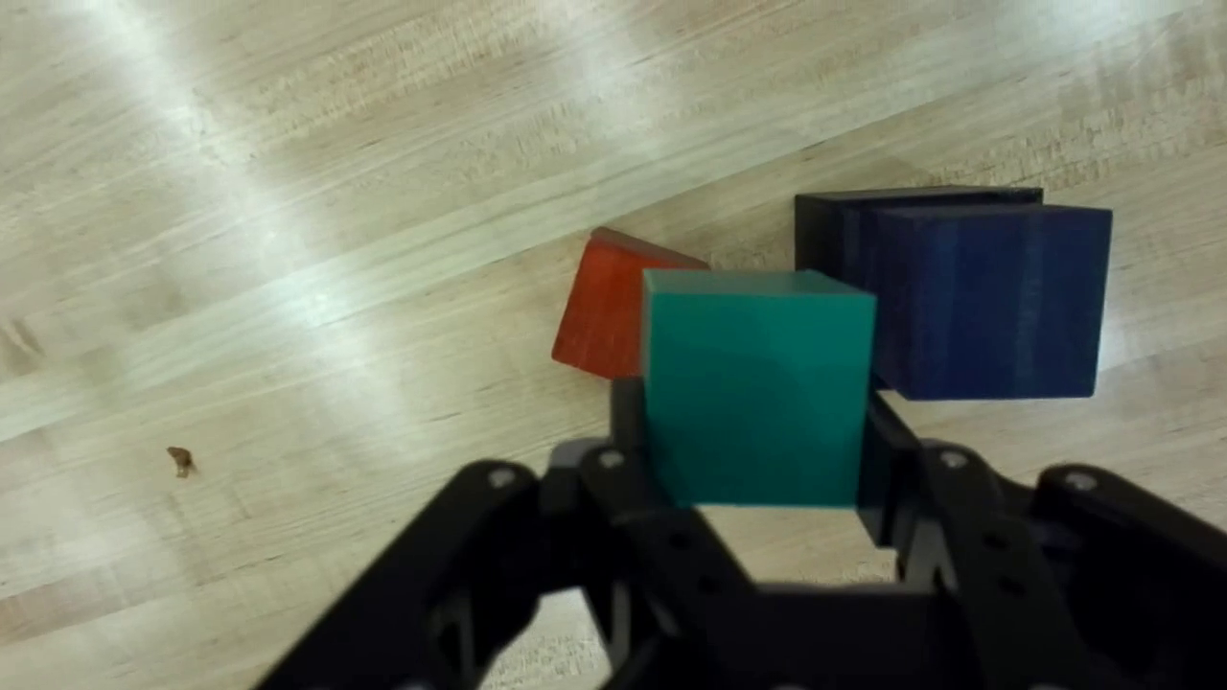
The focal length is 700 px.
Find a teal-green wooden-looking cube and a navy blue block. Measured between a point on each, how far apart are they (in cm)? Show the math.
Teal-green wooden-looking cube: pixel (755, 336), depth ~ 14.5 cm
Navy blue block: pixel (985, 274), depth ~ 18.7 cm
Offset across the image ~ 7.2 cm
Depth offset = 18.7 - 14.5 = 4.2 cm
Distance = sqrt(offset across the image**2 + depth offset**2) = sqrt(7.2**2 + 4.2**2) = 8.3 cm
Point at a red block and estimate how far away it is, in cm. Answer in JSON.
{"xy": [598, 329], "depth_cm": 26.7}
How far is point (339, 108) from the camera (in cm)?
30.7
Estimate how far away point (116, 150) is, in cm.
32.0
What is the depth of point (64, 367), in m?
0.351
